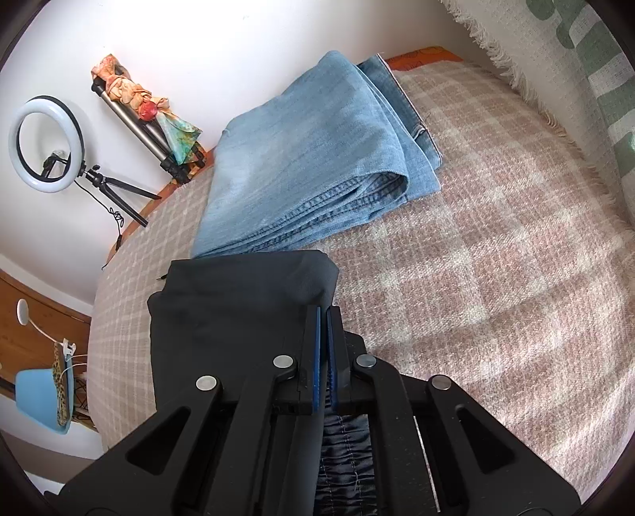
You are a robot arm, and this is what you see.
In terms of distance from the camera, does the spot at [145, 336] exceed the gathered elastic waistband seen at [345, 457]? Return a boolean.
true

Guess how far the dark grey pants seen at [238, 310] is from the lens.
17.1 centimetres

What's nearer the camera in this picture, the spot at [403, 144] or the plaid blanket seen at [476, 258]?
the plaid blanket seen at [476, 258]

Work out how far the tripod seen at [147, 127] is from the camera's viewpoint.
31.2 centimetres

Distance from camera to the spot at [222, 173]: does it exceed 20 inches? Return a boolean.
false

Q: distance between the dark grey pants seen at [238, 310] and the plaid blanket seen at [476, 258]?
17.1 centimetres

